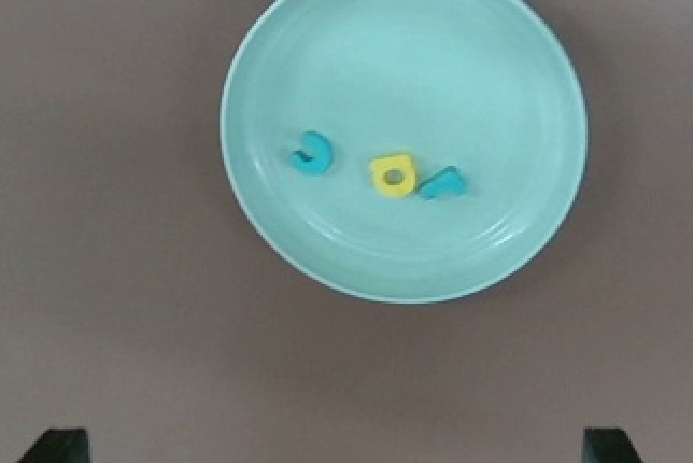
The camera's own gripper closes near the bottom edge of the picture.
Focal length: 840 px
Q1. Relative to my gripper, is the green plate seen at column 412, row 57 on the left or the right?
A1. Easy: right.

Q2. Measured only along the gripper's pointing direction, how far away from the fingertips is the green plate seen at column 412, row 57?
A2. Roughly 0.301 meters ahead of the tips.

